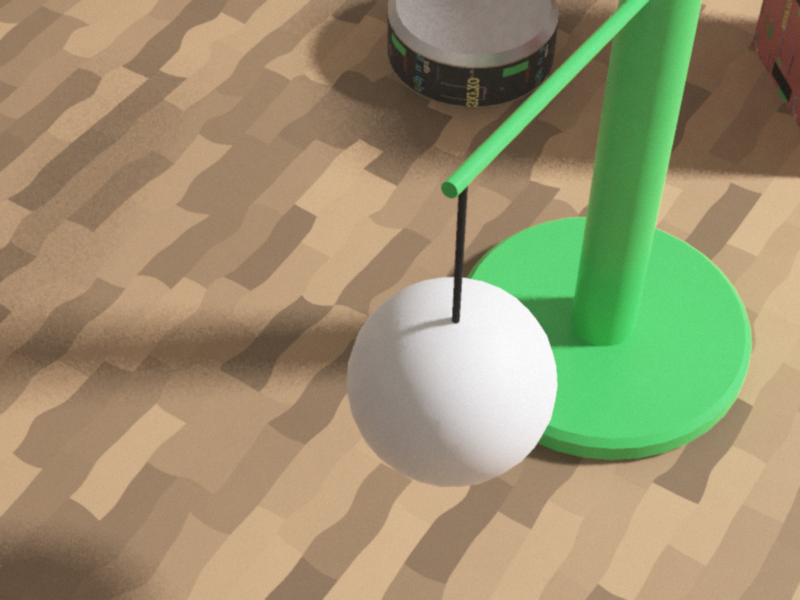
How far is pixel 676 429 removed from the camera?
606 millimetres

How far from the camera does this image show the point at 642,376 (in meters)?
0.622

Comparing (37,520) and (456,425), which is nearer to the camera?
(456,425)

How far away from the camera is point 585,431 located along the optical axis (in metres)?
0.604

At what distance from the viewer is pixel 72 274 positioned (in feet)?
2.211

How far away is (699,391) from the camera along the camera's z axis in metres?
0.617

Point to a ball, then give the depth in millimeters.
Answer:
[451, 382], 445 millimeters

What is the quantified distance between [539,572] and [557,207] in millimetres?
194

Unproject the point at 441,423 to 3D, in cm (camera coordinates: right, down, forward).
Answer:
(1.2, 3.7, 44.7)

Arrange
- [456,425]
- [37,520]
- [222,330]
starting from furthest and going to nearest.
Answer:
[222,330]
[37,520]
[456,425]

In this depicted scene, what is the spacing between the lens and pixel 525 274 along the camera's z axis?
2.156 ft

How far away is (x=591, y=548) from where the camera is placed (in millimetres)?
586

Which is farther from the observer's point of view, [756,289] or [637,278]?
[756,289]

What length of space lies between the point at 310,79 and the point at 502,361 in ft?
1.124

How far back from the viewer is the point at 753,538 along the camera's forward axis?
1.934 ft

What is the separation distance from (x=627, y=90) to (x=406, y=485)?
0.185m

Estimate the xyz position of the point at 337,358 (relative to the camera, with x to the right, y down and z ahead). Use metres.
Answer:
(-0.027, 0.025, 0.645)

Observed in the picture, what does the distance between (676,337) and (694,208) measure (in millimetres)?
91
